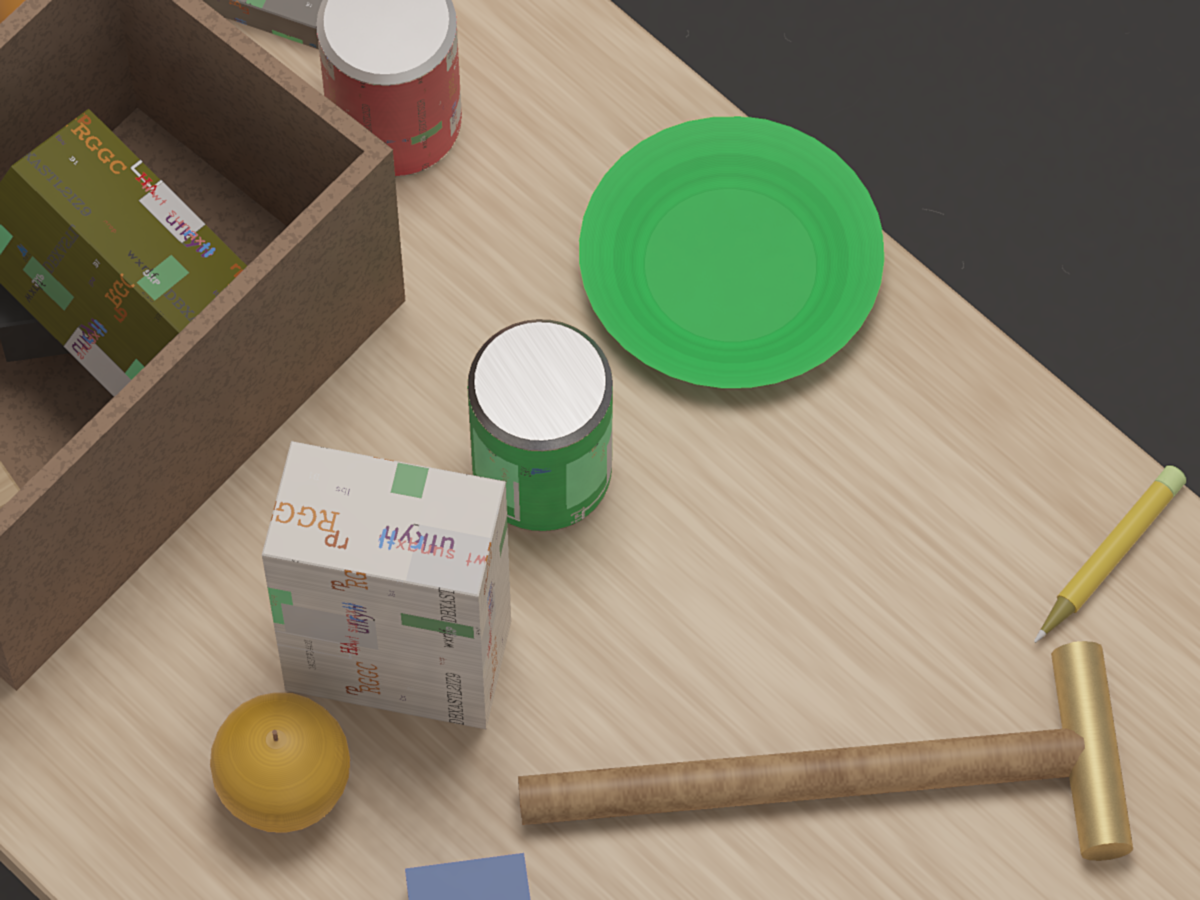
- 3D dist the box seen at (x=389, y=584) to the can seen at (x=395, y=73) (metres): 0.32
- depth of the box seen at (x=389, y=584) (metres): 2.08
- the can seen at (x=395, y=73) z-depth (metres): 2.27
- the surface at (x=29, y=332) depth (from camera) (metres): 2.27
- point-to-point distance the surface at (x=866, y=550)–the marker seen at (x=1114, y=547) (metres): 0.13
- the surface at (x=726, y=79) to the surface at (x=29, y=332) dist (metres): 1.18
